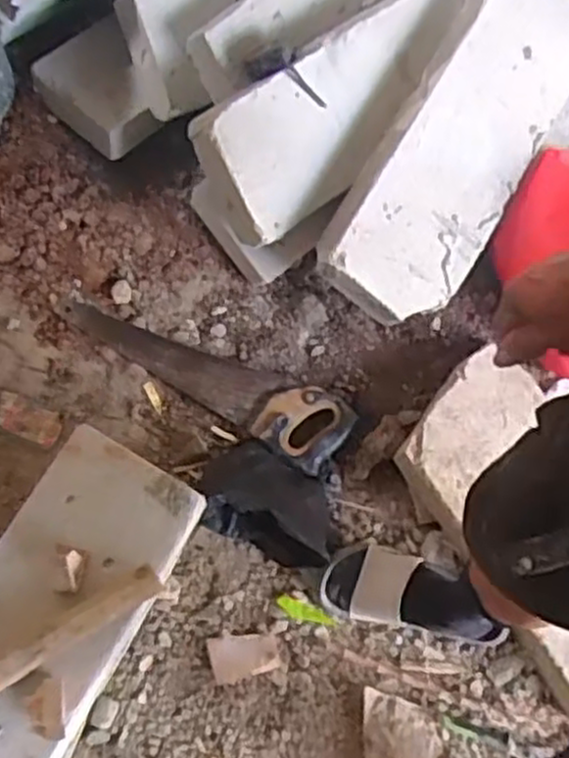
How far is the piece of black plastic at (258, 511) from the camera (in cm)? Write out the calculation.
Endpoints: (203, 469), (336, 536)
Physical size ≈ 22.4 cm
Apparent size = sqrt((336 - 203)^2 + (536 - 469)^2) = 149 px
Focal length ≈ 750 px
Distance = focal length * physical size / apparent size = 750 * 22.4 / 149 = 112.8 cm
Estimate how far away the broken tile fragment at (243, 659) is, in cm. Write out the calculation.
Endpoints: (208, 659), (282, 660)
Physical size ≈ 10.8 cm
Apparent size = sqrt((282 - 208)^2 + (660 - 659)^2) = 74 px
Distance = focal length * physical size / apparent size = 750 * 10.8 / 74 = 109.5 cm
